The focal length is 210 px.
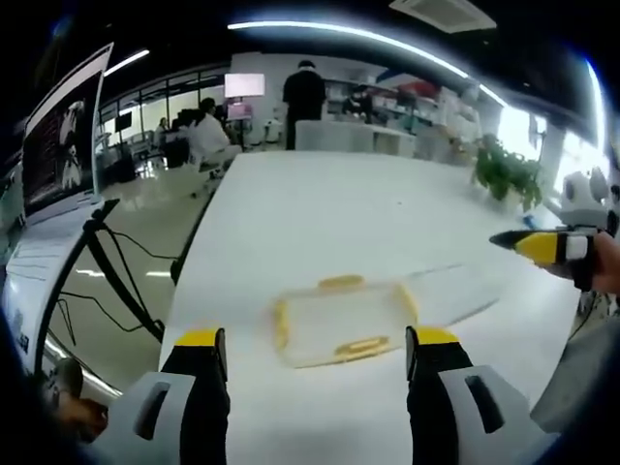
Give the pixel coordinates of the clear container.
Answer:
[341,322]

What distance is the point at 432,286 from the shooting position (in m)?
0.295

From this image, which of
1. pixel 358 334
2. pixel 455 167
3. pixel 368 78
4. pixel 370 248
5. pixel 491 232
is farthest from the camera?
pixel 368 78

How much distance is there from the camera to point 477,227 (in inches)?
18.47

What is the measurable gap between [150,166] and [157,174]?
0.314m

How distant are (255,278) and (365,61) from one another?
4625 mm

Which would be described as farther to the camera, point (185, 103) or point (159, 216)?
point (185, 103)

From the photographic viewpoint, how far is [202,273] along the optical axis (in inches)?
11.74

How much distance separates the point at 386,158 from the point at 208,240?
0.973m

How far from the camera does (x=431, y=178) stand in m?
0.794

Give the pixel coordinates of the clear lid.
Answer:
(454, 291)

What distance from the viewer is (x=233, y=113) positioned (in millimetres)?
2020

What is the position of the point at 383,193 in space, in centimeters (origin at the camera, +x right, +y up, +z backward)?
(20.4, 12.6, -59.5)

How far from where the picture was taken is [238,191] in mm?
568

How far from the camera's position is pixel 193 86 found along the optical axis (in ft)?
8.882

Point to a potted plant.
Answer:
(509,173)

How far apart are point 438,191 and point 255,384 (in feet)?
2.607

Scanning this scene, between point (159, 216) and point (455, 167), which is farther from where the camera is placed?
point (159, 216)

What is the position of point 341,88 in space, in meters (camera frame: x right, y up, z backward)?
(0.497, 2.837, -3.262)

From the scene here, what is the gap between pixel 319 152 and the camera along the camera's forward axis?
1.001 metres
